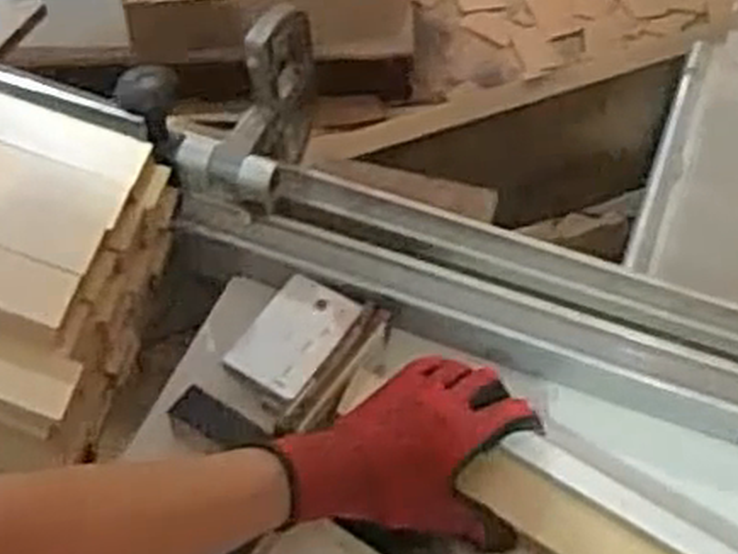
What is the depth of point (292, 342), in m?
0.771
